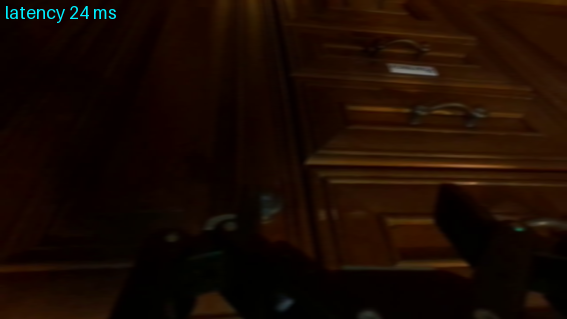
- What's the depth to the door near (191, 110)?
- roughly 354 mm
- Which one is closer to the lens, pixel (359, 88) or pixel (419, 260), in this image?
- pixel (419, 260)
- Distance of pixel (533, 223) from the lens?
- roughly 286 mm
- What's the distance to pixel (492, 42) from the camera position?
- roughly 600 mm
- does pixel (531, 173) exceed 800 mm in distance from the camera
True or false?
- false
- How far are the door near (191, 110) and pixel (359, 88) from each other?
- roughly 218 mm
